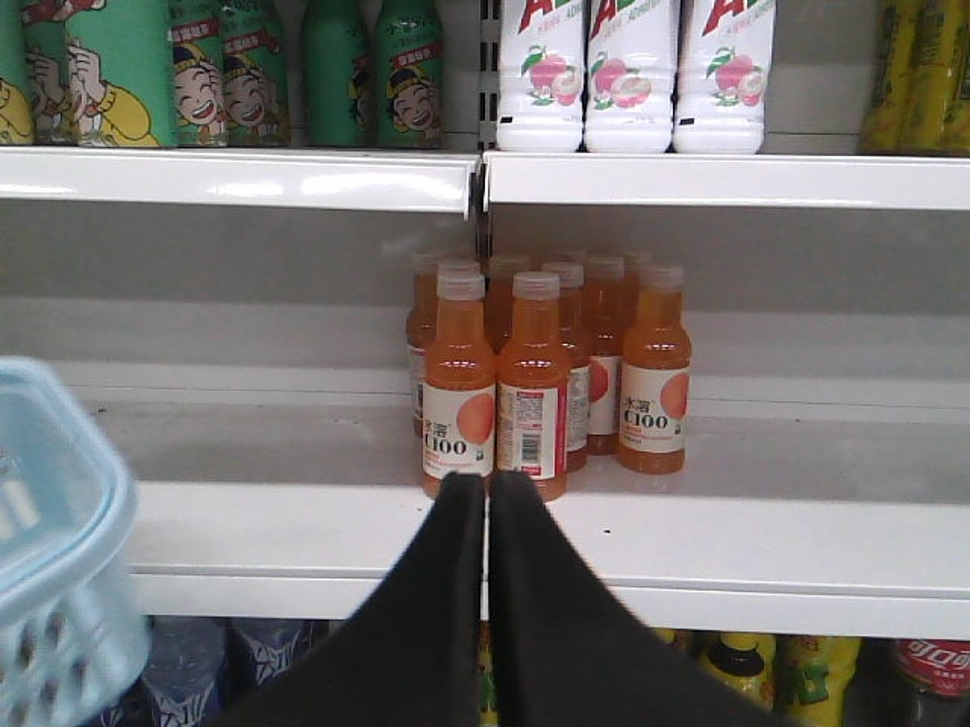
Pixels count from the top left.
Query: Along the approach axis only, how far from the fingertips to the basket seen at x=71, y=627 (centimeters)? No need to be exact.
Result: 15
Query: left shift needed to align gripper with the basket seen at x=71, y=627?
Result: yes
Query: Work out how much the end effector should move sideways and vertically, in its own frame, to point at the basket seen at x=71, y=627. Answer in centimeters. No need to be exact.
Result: left: 17, then down: 15
